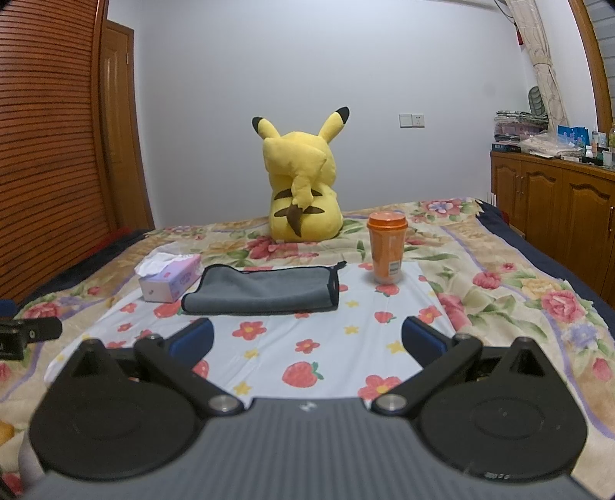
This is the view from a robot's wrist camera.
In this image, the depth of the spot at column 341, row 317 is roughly 45.9 cm.
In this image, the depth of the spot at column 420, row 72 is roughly 148.5 cm.
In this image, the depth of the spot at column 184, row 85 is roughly 163.9 cm.
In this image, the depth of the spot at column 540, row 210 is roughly 113.6 cm.
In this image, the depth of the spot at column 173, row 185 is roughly 190.9 cm.
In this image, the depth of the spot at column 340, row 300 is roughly 51.3 cm.
